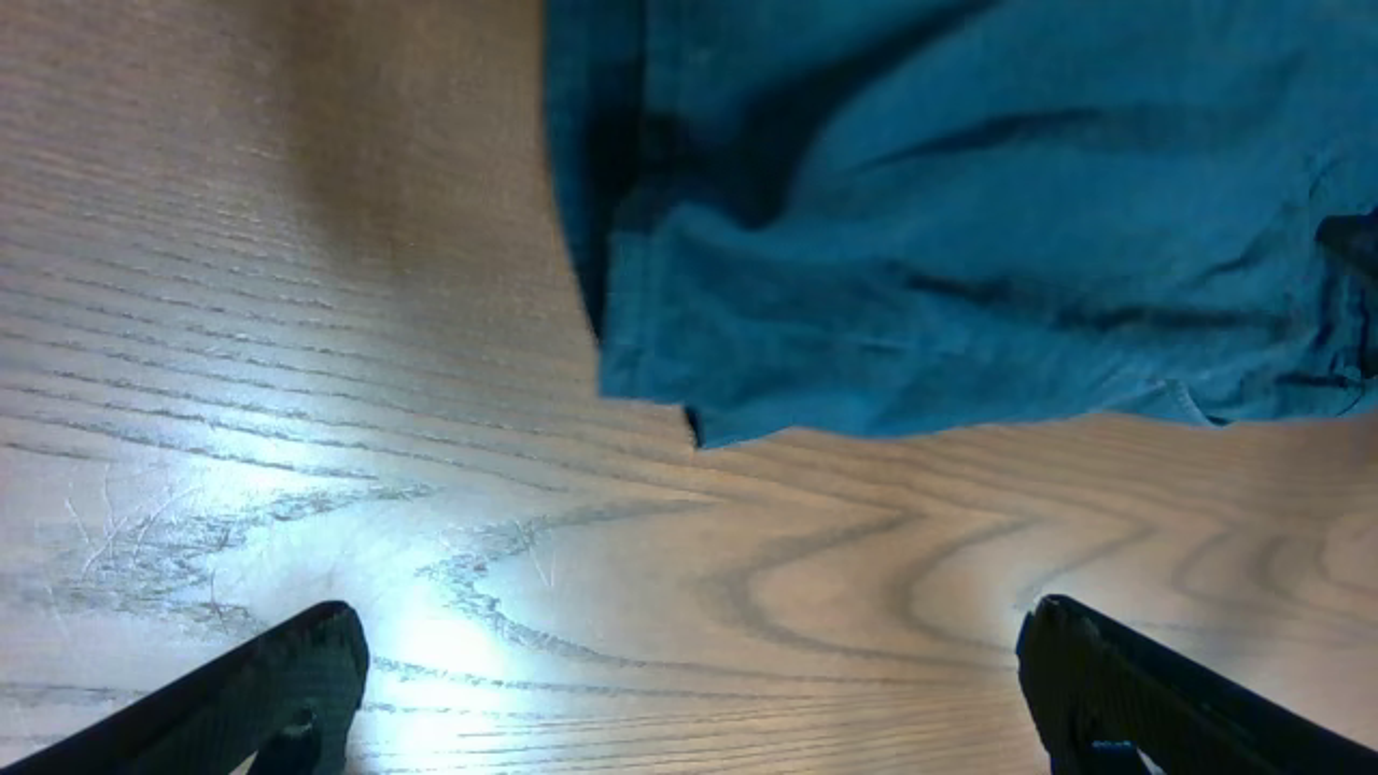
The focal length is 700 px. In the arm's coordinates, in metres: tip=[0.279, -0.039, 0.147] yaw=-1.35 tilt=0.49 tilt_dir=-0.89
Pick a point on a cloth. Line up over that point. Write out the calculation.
Cloth: pixel (939, 216)
Spot straight below the gripper: (488, 383)
Gap right in the picture ≈ 0.182 m
Gap up in the picture ≈ 0.056 m
Picture right, in the arm's axes = (cos(yaw), sin(yaw)) = (cos(-1.35), sin(-1.35)) = (0.219, -0.976)
Picture up, in the arm's axes = (-sin(yaw), cos(yaw)) = (0.976, 0.219)
Move = gap right · picture right + gap up · picture up = 0.182 · (0.219, -0.976) + 0.056 · (0.976, 0.219) = (0.095, -0.165) m
New position = tip + move = (0.279, -0.039) + (0.095, -0.165) = (0.374, -0.204) m
Distance to move = √(0.095² + (-0.165)²) = 0.190 m
Already lined up (within 0.02 m)? 0.190 ≥ 0.02, so no
